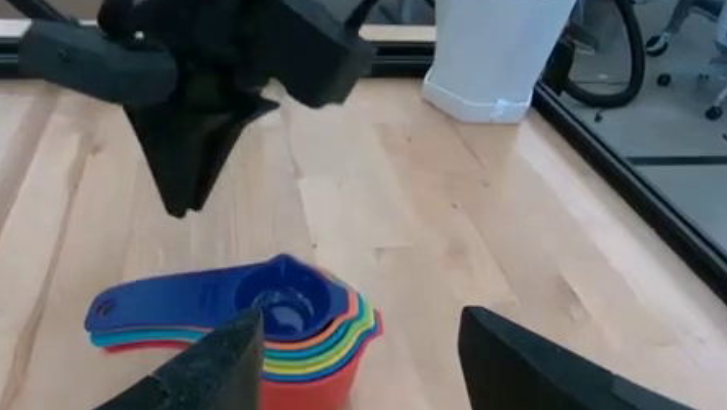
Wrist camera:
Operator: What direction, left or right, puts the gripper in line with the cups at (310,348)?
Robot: left
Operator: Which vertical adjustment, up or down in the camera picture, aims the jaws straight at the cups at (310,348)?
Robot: down
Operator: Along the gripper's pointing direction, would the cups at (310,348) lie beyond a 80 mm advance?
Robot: yes
